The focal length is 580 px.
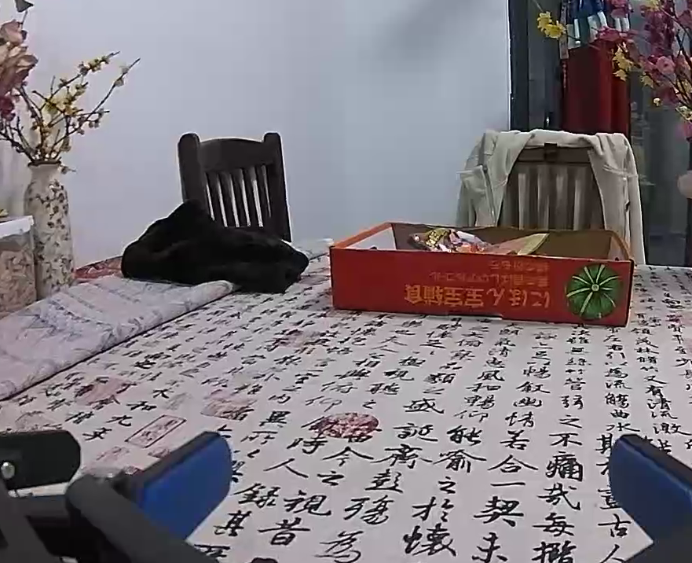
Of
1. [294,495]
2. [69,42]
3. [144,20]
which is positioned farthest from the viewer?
[144,20]

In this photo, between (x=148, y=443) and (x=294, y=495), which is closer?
(x=294, y=495)

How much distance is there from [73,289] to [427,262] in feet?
1.498

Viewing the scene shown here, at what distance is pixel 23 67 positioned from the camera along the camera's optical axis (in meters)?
0.519

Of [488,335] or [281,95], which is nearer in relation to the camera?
[488,335]

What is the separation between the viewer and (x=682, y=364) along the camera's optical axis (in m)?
0.437

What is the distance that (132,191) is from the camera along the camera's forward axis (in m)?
1.084

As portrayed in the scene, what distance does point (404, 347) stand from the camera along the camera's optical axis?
1.727 ft

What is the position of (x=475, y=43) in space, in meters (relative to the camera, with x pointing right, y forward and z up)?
(0.473, 2.063, 0.912)

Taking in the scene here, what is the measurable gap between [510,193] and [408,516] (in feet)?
4.755

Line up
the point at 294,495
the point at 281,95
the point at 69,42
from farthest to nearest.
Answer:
1. the point at 281,95
2. the point at 69,42
3. the point at 294,495

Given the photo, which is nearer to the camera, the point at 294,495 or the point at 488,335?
the point at 294,495

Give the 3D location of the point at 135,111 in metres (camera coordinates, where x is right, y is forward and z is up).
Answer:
(-0.421, 1.068, 0.333)

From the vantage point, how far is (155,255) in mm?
786

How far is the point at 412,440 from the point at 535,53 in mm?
2070

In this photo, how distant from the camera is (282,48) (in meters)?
1.610

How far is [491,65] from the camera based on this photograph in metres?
2.070

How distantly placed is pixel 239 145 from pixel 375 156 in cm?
88.7

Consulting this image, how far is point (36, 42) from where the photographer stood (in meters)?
0.801

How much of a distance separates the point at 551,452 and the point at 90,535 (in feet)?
0.994

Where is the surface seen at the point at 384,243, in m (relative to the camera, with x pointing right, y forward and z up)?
(0.053, 0.806, 0.053)

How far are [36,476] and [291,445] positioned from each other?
0.665 ft

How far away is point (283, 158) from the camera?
166.2cm
